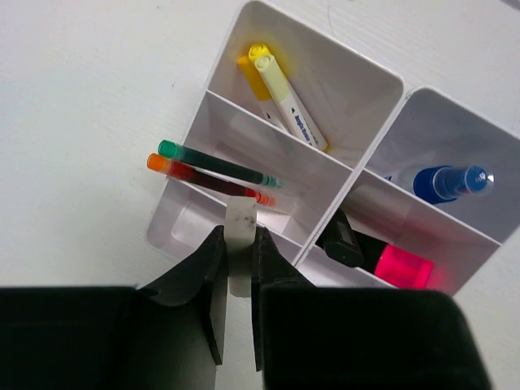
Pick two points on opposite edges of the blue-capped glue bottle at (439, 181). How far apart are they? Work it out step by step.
Real size: about 2.2 cm
Edges: (439, 166), (439, 202)
Apparent size = 202 - 166 = 36 px
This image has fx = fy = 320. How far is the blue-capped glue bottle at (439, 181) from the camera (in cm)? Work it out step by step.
Depth = focal length * real size / apparent size = 320 * 2.2 / 36 = 19.6 cm
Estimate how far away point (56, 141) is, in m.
0.28
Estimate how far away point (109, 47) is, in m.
0.29
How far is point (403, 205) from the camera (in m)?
0.20
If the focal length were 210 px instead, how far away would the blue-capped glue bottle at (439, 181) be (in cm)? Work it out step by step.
Depth = focal length * real size / apparent size = 210 * 2.2 / 36 = 12.8 cm
